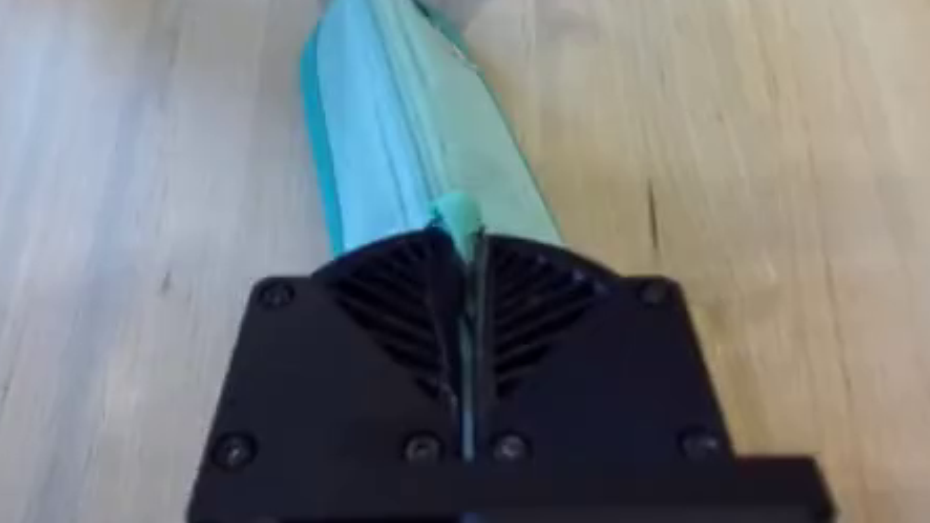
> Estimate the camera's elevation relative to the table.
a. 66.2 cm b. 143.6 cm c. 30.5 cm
c
